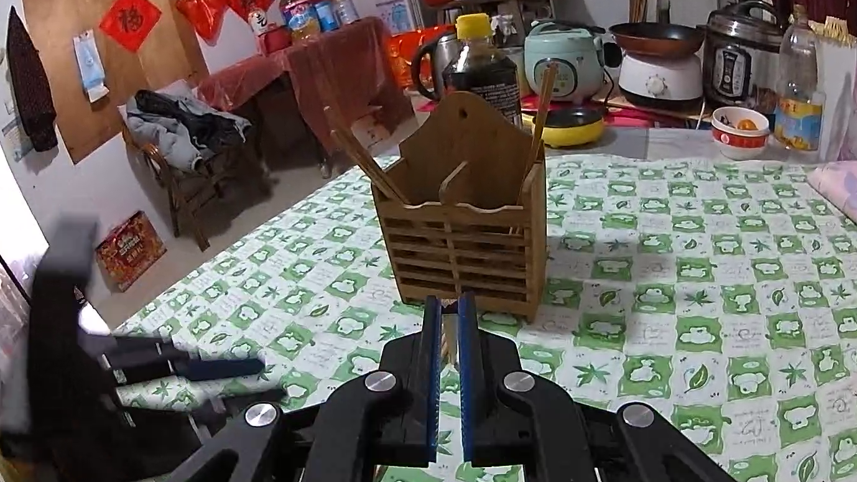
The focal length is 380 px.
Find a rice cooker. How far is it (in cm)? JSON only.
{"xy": [742, 43], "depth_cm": 61.9}
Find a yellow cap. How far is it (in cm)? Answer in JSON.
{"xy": [472, 26], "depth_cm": 33.2}
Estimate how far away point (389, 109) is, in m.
2.337
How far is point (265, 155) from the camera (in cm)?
232.8
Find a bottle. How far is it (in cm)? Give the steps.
Location: (482, 71)
Opposite edges: (442, 74), (516, 68)
Apparent span = sqrt((516 - 442)^2 + (74 - 68)^2) = 74 px
Actual span: about 7.0 cm
Distance = focal length * actual span / apparent span = 380 * 7.0 / 74 = 35.9 cm
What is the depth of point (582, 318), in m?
0.329
